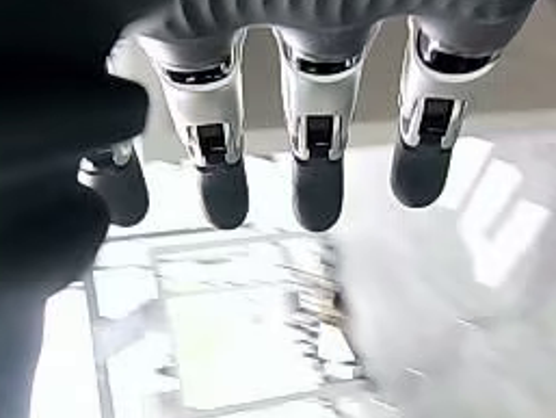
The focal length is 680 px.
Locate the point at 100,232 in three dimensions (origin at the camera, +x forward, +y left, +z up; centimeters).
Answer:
(7.6, 2.0, -0.3)

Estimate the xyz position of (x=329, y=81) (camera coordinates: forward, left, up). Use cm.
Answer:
(15.5, -1.1, 2.8)

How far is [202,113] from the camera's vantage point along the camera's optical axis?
17.0 centimetres

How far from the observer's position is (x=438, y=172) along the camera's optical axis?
7.11 inches

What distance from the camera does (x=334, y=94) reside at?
0.522 ft

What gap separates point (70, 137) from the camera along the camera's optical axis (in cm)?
6.3

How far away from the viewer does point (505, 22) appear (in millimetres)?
120

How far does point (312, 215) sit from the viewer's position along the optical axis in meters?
0.205

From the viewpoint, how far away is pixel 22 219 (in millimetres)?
61

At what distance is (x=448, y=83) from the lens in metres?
0.150

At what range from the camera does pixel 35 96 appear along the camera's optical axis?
2.31 inches
